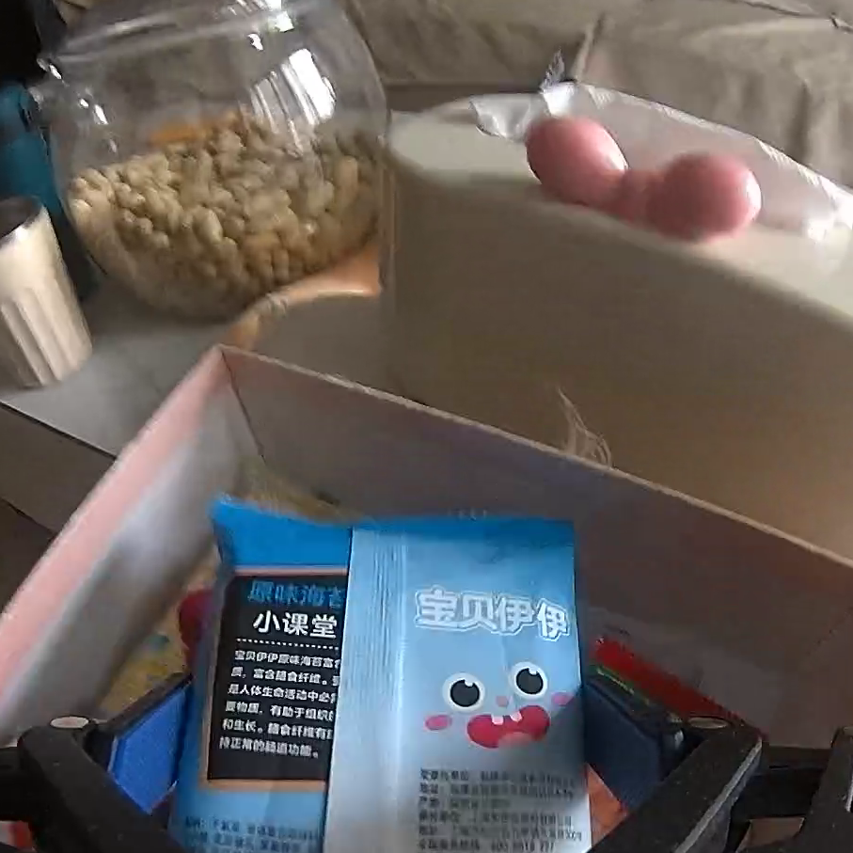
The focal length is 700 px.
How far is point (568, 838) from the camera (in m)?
0.11
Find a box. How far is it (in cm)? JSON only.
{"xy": [762, 620], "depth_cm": 16.2}
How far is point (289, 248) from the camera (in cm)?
47.1
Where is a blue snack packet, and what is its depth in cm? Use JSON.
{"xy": [386, 717], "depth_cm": 12.4}
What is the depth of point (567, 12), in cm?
102.9
